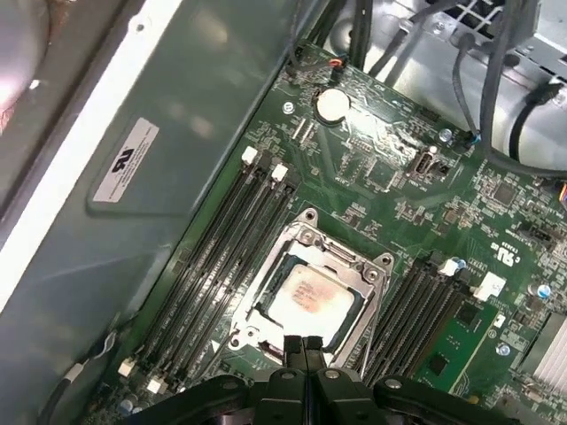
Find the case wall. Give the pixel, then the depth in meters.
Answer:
(133, 177), 0.124 meters

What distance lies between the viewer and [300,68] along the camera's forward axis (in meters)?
0.210

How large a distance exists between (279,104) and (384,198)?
8.9 cm

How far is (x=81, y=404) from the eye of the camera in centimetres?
21.7

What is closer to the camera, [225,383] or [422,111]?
[225,383]

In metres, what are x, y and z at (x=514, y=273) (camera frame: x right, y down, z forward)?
(0.148, 0.036, 0.221)

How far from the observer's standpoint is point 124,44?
0.246ft

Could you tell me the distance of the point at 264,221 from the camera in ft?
0.726

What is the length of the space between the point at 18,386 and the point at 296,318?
0.137 metres

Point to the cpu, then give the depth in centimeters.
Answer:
(307, 297), 21.4 centimeters

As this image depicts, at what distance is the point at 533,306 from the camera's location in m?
0.217

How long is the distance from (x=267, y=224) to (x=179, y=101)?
0.110 metres

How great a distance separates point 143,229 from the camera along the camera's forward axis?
16.1 cm

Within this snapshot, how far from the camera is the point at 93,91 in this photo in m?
0.075

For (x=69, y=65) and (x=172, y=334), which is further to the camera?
(x=172, y=334)

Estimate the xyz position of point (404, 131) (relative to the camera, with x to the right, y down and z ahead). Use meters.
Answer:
(0.078, -0.054, 0.222)

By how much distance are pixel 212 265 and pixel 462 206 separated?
0.163m

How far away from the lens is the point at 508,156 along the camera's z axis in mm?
234
